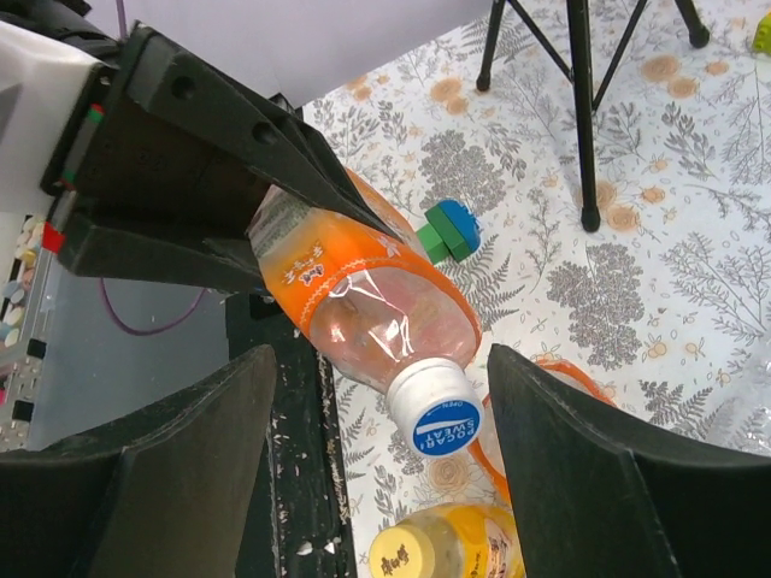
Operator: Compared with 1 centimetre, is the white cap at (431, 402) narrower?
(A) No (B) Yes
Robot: A
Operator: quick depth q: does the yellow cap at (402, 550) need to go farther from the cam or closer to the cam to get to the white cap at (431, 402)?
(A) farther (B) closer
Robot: B
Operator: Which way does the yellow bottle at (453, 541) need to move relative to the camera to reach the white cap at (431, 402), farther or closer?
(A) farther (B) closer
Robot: B
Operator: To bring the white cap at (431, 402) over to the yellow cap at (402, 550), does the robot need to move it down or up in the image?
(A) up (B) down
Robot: B
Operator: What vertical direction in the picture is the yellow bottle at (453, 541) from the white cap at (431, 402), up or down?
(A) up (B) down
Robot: B
